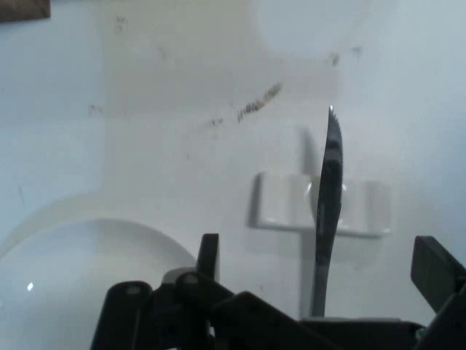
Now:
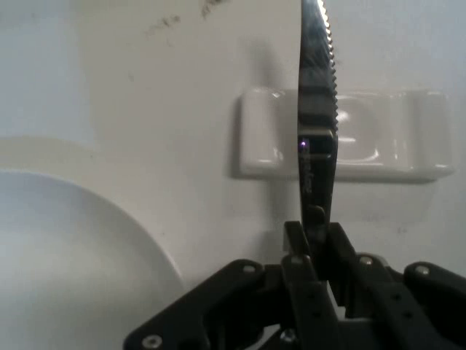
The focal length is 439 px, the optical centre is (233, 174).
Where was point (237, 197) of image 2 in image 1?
[254, 241]
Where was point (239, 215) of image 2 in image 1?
[255, 252]
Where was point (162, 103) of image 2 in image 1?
[209, 176]
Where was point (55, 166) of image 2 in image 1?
[137, 213]
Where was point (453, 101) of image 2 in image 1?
[395, 187]
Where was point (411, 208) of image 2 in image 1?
[364, 254]
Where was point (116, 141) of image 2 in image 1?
[177, 198]
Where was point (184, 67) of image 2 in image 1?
[224, 153]
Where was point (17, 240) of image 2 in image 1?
[112, 261]
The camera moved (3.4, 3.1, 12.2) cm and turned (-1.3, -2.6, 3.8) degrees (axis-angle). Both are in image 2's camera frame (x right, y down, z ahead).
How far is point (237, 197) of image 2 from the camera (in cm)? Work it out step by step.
In image 1: (254, 241)
Lens distortion: small
With the camera's turn undone = (254, 241) rotated by (1.3, 2.6, -3.8) degrees = (278, 229)
Shift in x = 278 - 237 = 41 px
Pixels from centre = 278 - 233 = 45 px
Depth = (focal length * move right - pixels from centre * move ahead) / shift = (439 * 3.4 - 45 * 12.2) / 41 = (1492.6 - 549) / 41 = 943.6 / 41 = 23.0 cm
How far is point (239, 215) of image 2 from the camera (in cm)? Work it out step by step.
In image 1: (255, 252)
Lens distortion: small
With the camera's turn undone = (255, 252) rotated by (1.3, 2.6, -3.8) degrees = (280, 240)
Shift in x = 280 - 239 = 41 px
Pixels from centre = 280 - 233 = 47 px
Depth = (focal length * move right - pixels from centre * move ahead) / shift = (439 * 3.4 - 47 * 12.2) / 41 = (1492.6 - 573.4) / 41 = 919.2 / 41 = 22.4 cm
